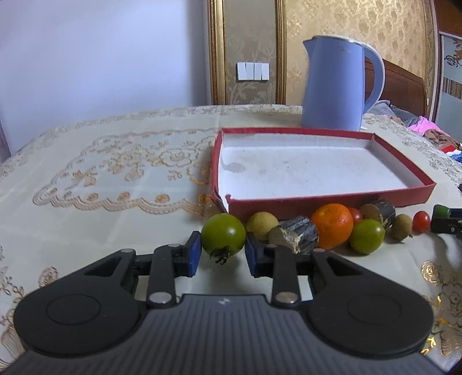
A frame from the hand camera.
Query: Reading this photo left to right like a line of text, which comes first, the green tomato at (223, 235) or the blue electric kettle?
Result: the green tomato
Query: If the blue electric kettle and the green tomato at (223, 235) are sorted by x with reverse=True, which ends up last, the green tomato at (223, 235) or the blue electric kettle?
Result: the green tomato
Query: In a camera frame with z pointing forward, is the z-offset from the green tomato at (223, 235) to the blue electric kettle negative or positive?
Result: positive
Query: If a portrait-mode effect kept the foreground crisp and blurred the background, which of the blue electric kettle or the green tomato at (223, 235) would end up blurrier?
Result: the blue electric kettle
